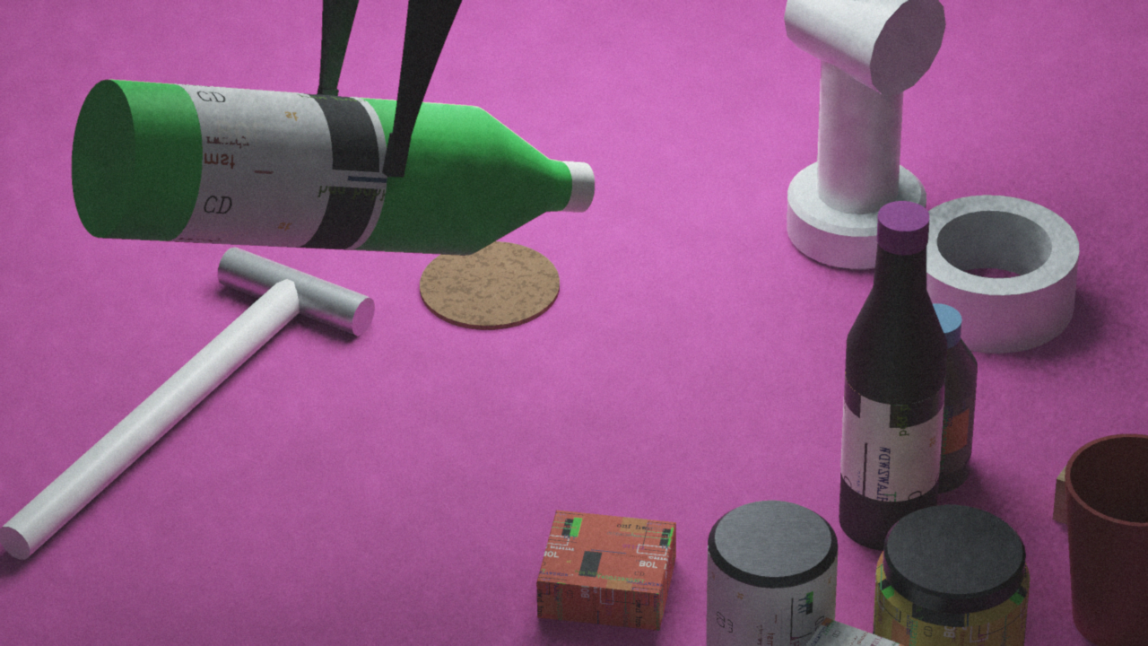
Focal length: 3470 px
The estimated depth of the surface at column 501, row 325 from the camera is 2.3 m.
Measured from the camera, the farther of the surface at column 867, row 237 and the jar at column 952, row 580 is the surface at column 867, row 237.
The range from the camera to the hammer at column 189, row 386 is 2.2 m.
